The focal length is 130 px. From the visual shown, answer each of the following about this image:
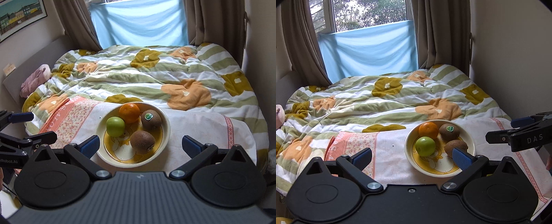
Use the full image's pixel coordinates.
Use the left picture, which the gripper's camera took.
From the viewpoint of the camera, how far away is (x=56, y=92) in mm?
960

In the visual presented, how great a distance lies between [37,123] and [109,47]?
1094mm

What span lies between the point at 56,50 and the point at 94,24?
0.605 m

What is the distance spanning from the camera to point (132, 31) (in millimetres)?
1361

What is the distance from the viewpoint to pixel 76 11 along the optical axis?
1.104 meters

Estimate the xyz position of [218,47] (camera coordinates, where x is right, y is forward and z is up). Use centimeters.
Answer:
(62.9, 80.6, 47.3)

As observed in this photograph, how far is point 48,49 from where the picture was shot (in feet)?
3.727

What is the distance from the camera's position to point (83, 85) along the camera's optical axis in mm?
985

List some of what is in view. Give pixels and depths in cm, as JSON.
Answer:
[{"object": "striped flower quilt", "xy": [155, 74], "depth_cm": 83.1}, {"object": "white towel", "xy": [203, 126], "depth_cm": 31.8}, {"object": "green sticker", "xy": [148, 116], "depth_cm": 32.1}]

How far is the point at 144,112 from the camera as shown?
1.132ft

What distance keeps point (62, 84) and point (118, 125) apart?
98.6 centimetres

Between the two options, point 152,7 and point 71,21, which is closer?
point 152,7

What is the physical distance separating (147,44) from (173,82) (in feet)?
2.948

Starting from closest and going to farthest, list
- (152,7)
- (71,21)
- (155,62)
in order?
(155,62)
(152,7)
(71,21)

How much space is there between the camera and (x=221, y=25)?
31.10 inches

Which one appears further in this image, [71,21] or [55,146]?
[71,21]

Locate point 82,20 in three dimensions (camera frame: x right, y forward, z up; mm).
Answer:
(-698, 1195, 1060)

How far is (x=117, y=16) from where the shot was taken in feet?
4.141
